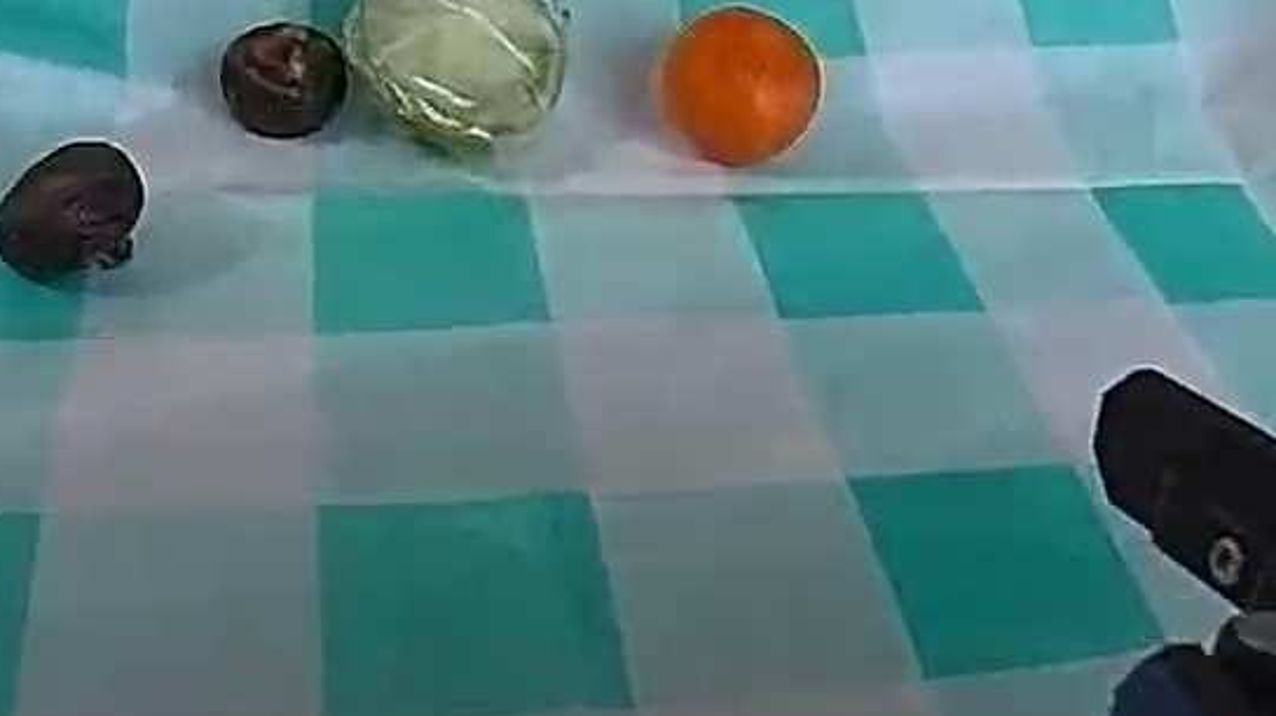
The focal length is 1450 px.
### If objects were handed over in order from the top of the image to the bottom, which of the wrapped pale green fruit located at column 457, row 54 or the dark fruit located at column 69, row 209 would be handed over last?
the dark fruit

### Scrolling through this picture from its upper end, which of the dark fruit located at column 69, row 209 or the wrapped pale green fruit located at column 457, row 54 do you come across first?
the wrapped pale green fruit

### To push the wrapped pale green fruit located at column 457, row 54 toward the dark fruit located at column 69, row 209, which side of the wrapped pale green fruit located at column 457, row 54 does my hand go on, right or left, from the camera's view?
right

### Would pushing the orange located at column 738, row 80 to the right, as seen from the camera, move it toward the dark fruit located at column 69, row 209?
no

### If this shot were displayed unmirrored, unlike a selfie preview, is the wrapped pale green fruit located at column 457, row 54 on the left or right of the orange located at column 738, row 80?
left

